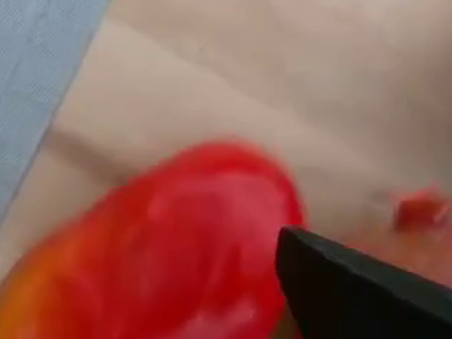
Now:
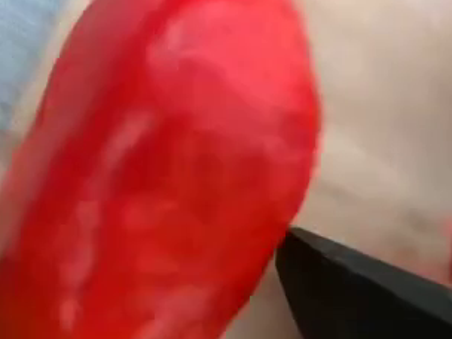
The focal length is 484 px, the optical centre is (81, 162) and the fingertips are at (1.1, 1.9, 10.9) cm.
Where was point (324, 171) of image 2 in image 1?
[302, 155]
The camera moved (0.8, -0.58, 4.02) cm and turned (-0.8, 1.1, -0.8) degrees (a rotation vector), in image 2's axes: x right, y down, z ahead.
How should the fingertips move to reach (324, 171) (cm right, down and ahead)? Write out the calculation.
Same point in image 1: (302, 155)
Lens distortion: small
Corrected for the turn = (302, 155) rotated by (0.8, -1.1, 0.8) degrees = (291, 151)
Disparity in x = 291 - 324 = -33 px
Pixels from centre = 291 - 81 = 210 px
Depth = (focal length * move right - pixels from centre * move ahead) / disparity = (484 * 0.8 - 210 * 4.02) / (-33) = (387.2 - 844.2) / (-33) = -457 / (-33) = 13.8 cm
Right of the camera = (x - centre x) * depth / focal length = (324 - 81) * 13.8 / 484 = 6.9 cm
Down from the camera = (y - centre y) * depth / focal length = (171 - 162) * 13.8 / 484 = 0.3 cm
Offset = (right, down, depth) - fingertips = (6.9, 0.3, 13.8) - (1.1, 1.9, 10.9) = (5.8, -1.6, 2.9) cm
Between the fingers? no
